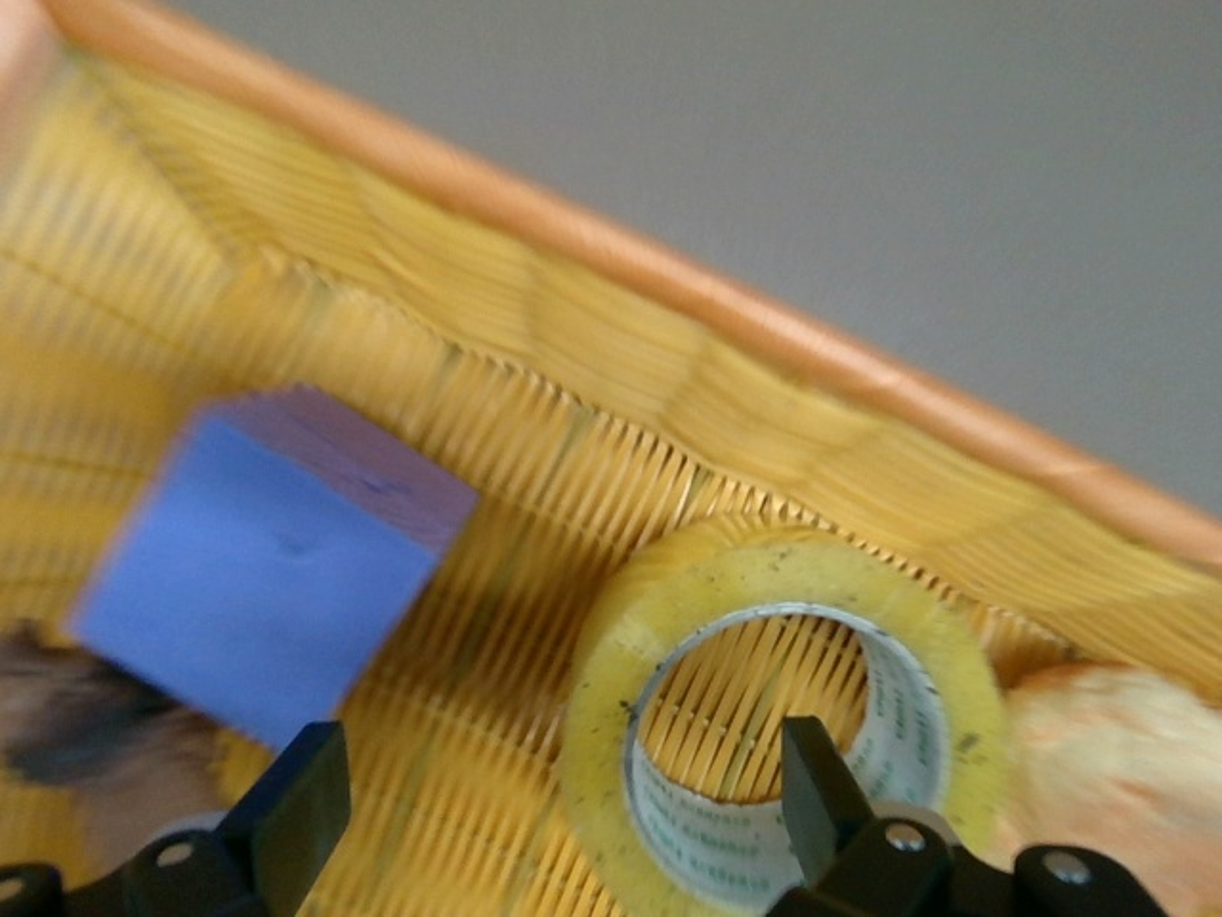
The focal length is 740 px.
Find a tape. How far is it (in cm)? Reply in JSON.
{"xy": [611, 669], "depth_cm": 17.7}
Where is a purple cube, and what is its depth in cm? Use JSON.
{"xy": [268, 554], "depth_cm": 16.3}
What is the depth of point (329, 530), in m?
0.164
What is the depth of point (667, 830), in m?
0.196
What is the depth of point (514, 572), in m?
0.219
